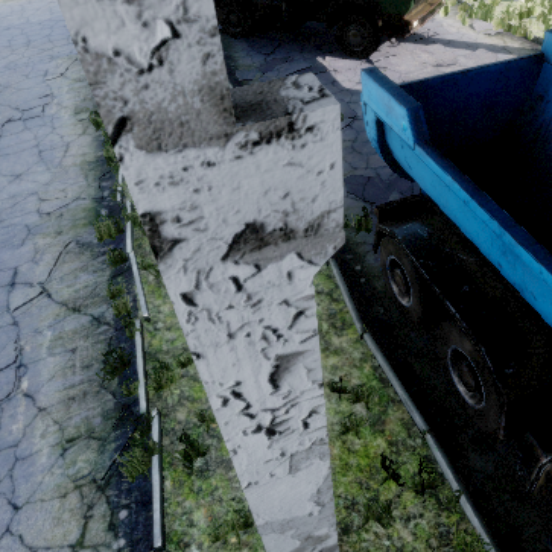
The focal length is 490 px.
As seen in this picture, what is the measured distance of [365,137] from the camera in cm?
1030

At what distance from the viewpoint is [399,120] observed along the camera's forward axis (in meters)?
4.86

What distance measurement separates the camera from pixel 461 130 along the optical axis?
6337 millimetres

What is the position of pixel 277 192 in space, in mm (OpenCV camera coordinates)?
(11, -325, 1811)

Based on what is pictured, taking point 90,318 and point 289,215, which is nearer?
point 289,215

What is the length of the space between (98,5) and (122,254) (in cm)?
737

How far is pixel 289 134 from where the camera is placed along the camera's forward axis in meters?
1.65

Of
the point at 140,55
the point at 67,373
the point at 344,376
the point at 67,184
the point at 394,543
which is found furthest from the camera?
the point at 67,184

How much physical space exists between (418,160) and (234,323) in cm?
358

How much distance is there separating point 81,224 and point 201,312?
7946 mm

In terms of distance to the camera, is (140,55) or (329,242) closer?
(140,55)

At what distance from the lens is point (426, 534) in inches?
204

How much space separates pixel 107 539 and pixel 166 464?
2.77 feet

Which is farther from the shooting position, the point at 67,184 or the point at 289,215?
the point at 67,184

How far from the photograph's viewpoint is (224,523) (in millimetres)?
5552

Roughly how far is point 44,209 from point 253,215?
8.99m

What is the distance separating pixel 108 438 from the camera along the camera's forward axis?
20.9 feet

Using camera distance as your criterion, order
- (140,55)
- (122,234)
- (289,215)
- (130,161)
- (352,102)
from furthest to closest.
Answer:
(352,102) → (122,234) → (289,215) → (130,161) → (140,55)

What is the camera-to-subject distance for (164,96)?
4.72 ft

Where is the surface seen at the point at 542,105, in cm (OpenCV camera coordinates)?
(366, -235, 610)

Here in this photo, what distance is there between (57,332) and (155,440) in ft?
8.44

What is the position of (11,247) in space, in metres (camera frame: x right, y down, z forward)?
(-4.61, -0.60, 9.08)

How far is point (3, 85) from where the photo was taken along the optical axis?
1417 cm
